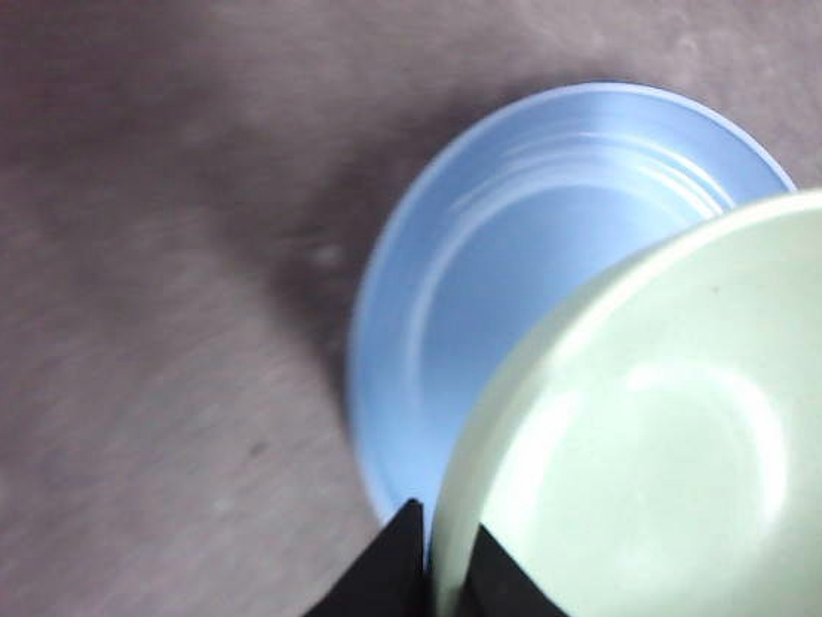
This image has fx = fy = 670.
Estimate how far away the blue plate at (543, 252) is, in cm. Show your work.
True span ≈ 17.1 cm
Edges: (351, 414), (693, 101)
Span in the image = √((693 − 351)² + (414 − 101)²) = 464 px
Depth = focal length × true span / span in the image = 670 × 17.1 / 464 = 24.7 cm
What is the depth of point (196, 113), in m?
0.225
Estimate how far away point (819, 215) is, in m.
0.118
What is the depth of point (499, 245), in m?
0.249
